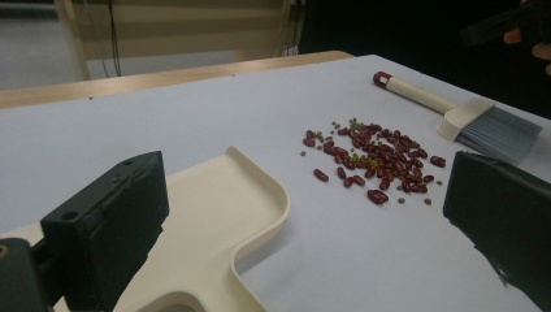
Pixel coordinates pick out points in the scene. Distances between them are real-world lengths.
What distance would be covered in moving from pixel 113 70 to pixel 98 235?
5.195 ft

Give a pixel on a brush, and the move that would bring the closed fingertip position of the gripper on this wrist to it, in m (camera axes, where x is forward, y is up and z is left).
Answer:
(485, 122), offset (0.284, 0.049, -0.287)

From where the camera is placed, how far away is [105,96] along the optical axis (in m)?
0.34

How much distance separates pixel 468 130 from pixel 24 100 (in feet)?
1.80

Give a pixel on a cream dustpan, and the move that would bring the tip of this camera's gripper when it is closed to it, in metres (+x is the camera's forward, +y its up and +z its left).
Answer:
[221, 215], offset (0.103, -0.043, 0.051)

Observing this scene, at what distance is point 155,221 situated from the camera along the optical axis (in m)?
0.08

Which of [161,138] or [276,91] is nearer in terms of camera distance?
[161,138]

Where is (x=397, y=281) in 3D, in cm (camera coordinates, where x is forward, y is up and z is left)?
(18.8, -8.4, -8.2)

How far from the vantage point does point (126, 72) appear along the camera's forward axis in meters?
1.41

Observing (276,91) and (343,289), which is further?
(276,91)

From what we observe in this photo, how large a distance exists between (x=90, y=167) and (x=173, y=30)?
4.554ft

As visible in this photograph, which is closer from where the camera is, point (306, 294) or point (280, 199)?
point (306, 294)

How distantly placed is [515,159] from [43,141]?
1.655ft

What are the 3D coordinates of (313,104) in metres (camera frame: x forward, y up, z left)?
(0.403, 0.073, -0.054)

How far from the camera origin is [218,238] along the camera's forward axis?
0.20 meters

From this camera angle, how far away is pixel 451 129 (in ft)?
1.19

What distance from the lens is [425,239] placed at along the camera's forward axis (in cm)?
22.2

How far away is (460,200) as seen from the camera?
0.09m

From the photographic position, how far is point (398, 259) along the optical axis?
0.20 meters
